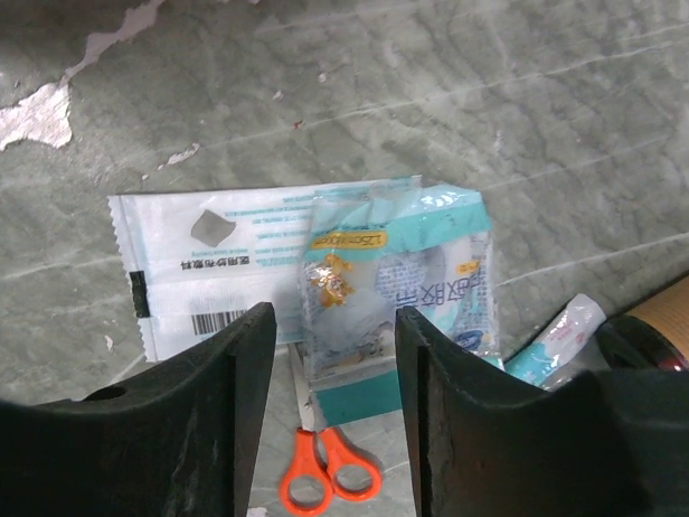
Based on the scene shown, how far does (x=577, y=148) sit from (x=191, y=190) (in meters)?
0.136

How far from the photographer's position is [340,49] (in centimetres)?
13.5

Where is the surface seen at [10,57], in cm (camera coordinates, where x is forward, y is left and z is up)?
(12.4, 9.4, 5.7)

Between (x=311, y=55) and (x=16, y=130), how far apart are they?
9.1 cm

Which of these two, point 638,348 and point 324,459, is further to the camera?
point 324,459

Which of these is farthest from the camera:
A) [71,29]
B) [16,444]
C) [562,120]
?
[562,120]

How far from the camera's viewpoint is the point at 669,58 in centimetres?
15.0

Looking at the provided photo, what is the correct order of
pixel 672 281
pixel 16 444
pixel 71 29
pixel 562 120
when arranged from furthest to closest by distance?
pixel 672 281, pixel 562 120, pixel 71 29, pixel 16 444

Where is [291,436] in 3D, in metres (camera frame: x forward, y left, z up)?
(0.184, 0.022, -0.075)

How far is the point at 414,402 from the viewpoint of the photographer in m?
0.103

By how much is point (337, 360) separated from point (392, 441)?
6.0 centimetres

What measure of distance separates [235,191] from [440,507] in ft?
0.356

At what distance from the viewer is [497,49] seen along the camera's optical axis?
141mm

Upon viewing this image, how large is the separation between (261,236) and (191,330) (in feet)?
0.145

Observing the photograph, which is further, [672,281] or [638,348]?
[672,281]

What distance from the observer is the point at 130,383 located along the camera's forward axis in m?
0.084

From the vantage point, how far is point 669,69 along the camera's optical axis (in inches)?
5.96

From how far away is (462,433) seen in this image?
58mm

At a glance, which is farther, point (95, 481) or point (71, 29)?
point (71, 29)

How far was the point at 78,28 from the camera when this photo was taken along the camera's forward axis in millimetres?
124

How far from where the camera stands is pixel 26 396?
0.161 m

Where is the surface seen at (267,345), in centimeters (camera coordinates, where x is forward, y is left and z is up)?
(13.9, 2.4, -2.7)

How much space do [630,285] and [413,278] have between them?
0.101 m
